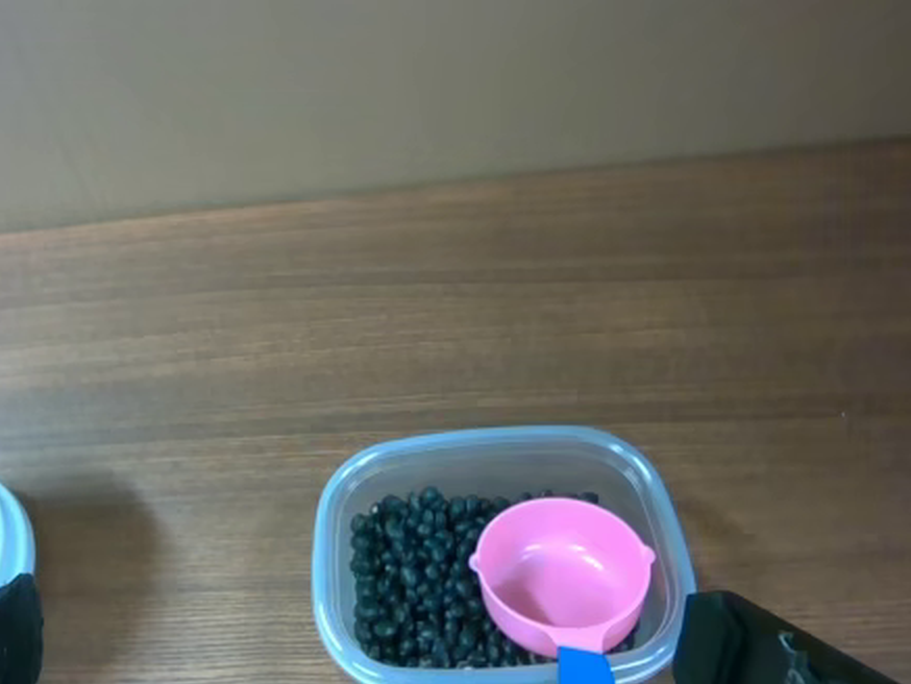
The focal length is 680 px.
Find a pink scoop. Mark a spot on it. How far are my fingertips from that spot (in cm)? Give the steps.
Where the fingertips would meet: pixel (368, 622), depth ≈ 9.5 cm
Pink scoop: pixel (559, 562), depth ≈ 32.6 cm
Ahead = object depth − fingertip depth = 32.6 − 9.5 = 23.1 cm
Right of the fingertips ≈ 9.2 cm
Down from the fingertips ≈ 5.6 cm
Distance = √(ahead² + right² + down²) = √(23.1² + 9.2² + 5.6²) = 25.5 cm
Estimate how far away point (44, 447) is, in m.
0.443
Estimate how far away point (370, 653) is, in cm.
29.7
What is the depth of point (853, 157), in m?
0.534
